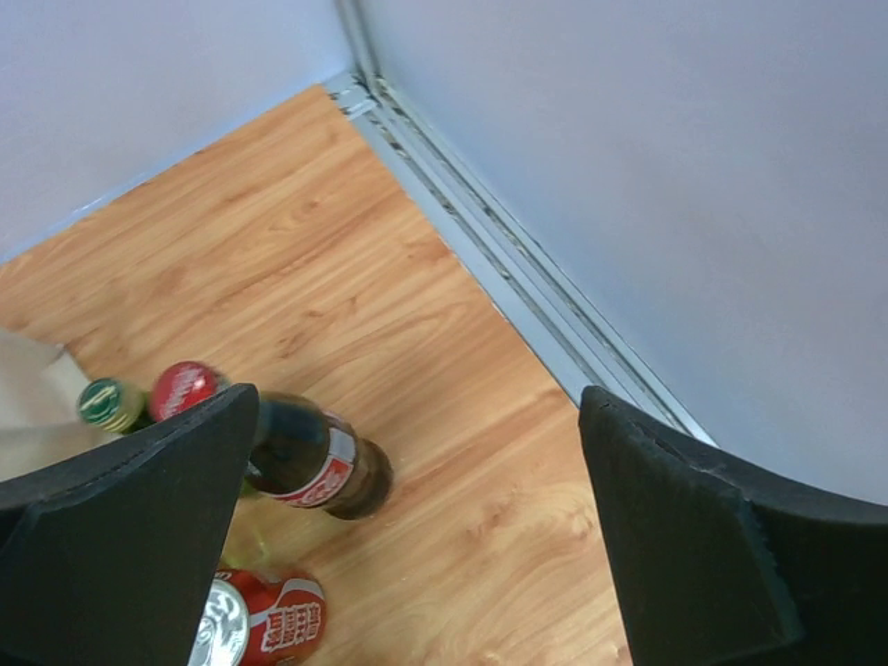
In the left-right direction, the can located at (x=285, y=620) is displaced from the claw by 3.4 in to the left.
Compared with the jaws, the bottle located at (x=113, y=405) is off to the left.
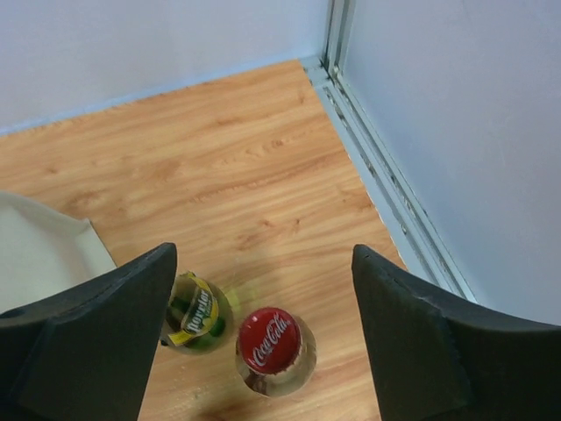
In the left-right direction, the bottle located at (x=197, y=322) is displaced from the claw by 2.2 in to the left.
